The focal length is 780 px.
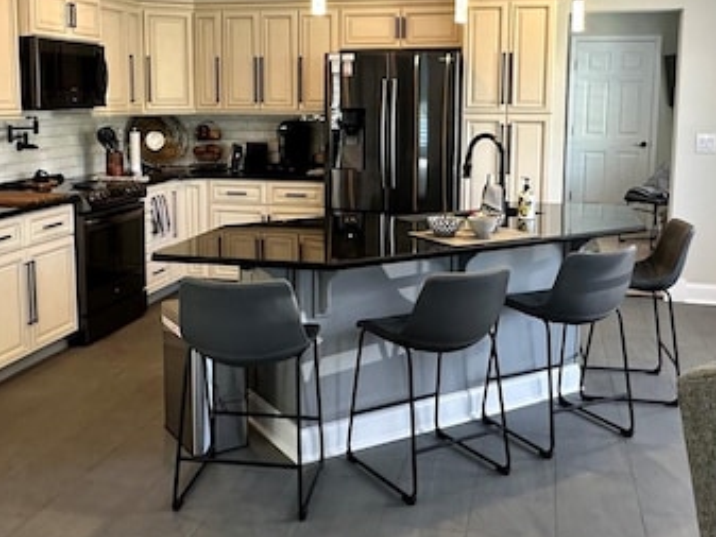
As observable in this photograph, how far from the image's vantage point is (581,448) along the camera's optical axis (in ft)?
11.3

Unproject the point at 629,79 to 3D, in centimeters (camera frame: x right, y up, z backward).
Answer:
(269, 188, -764)

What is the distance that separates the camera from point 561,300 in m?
3.18

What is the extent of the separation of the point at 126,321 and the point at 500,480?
111 inches

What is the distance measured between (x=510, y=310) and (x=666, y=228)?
0.94 m

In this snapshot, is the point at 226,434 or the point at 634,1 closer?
the point at 226,434

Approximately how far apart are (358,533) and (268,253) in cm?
103

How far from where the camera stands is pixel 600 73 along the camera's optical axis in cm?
772

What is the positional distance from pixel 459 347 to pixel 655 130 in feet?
18.4

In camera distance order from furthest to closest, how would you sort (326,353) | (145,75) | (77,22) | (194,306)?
1. (145,75)
2. (77,22)
3. (326,353)
4. (194,306)

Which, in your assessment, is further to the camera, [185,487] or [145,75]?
[145,75]

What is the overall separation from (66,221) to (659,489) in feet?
10.8

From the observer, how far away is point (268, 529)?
2811 millimetres

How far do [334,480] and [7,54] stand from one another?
2.93 m

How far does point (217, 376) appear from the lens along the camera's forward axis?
331cm

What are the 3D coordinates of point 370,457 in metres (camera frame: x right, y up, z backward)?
(0.05, -0.77, -3.33)

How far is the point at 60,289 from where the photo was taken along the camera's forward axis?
14.4 ft

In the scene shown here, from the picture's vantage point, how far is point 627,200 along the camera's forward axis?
7422mm

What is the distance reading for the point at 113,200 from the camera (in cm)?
472

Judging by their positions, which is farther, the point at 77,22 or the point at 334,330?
the point at 77,22

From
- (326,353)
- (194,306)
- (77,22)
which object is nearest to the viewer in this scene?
(194,306)

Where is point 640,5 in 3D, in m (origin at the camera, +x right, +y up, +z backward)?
(2.01, 1.88, -5.44)

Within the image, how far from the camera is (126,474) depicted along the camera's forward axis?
3.18 m
